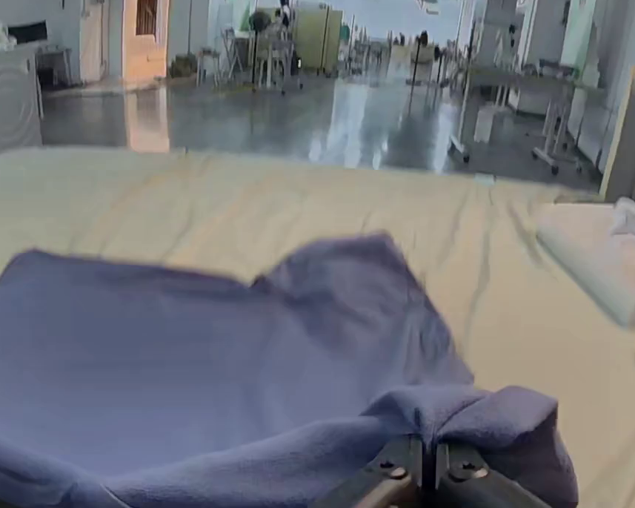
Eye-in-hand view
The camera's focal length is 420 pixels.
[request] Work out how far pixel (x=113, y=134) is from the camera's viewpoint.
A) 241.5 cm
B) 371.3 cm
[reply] B
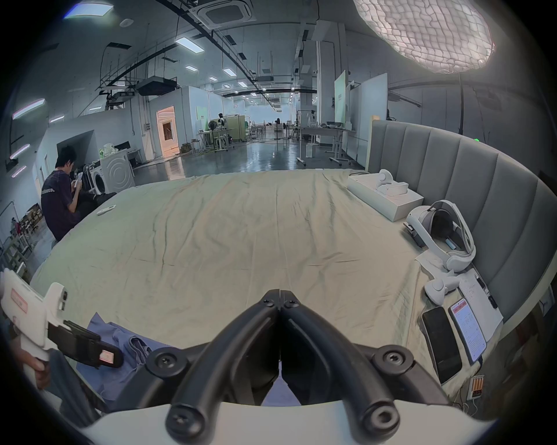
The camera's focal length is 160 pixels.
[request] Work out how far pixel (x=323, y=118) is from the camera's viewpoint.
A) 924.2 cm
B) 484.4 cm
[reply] B
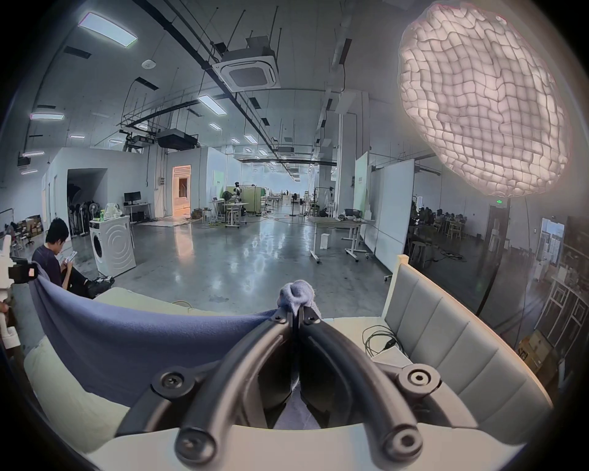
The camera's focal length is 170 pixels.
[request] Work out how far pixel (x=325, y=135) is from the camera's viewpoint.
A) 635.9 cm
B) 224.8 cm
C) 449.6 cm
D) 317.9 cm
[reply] A
